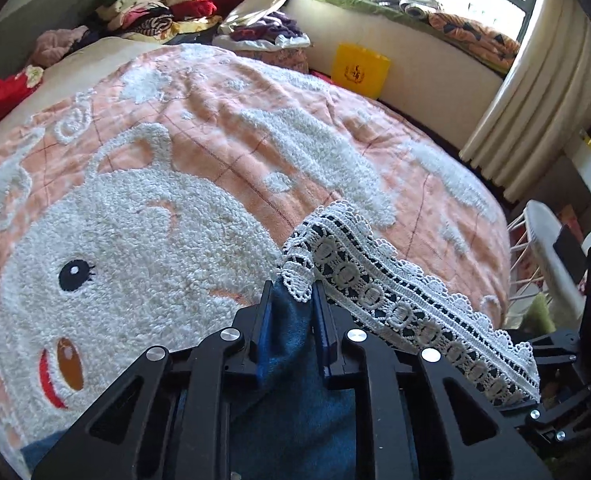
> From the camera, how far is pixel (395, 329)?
0.113 m.
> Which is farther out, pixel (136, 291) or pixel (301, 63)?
Pixel (301, 63).
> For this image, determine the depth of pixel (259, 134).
0.202 m.
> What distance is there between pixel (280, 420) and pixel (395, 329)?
0.074 m.
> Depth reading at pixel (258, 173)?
0.179 m.
